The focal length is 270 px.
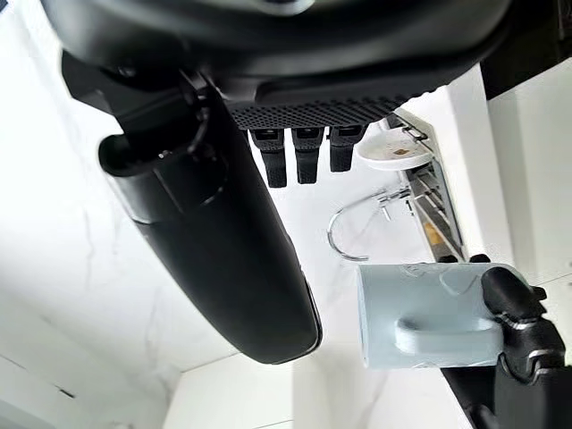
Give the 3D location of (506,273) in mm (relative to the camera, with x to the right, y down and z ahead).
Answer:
(151, 35, 183)

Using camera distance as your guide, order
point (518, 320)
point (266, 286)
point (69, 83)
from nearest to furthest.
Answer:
point (69, 83), point (266, 286), point (518, 320)

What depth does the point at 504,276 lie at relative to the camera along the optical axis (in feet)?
0.595

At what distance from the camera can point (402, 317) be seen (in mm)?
187

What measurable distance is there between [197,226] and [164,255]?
0.012m

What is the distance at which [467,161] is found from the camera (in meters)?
0.348

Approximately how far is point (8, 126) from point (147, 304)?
28.24 inches

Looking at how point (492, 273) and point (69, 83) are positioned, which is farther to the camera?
point (492, 273)

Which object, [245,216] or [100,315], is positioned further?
[100,315]

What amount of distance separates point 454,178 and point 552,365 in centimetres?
32.2

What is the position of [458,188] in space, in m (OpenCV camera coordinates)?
(0.267, -0.054, 0.415)

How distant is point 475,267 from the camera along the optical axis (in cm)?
19.5

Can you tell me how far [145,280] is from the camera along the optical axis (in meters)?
1.006

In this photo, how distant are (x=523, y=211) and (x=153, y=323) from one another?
1245mm

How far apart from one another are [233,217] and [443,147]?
43.8cm

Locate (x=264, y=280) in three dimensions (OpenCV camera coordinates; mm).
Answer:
(-6, 16, 75)

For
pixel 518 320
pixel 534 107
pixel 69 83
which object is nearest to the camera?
pixel 69 83

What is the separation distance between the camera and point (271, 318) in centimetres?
8.2

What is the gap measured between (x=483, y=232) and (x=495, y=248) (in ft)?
0.101

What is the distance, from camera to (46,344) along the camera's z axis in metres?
1.208

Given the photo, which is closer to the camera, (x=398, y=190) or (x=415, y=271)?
(x=415, y=271)

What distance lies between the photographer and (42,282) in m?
1.030

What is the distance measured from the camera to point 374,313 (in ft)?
0.616
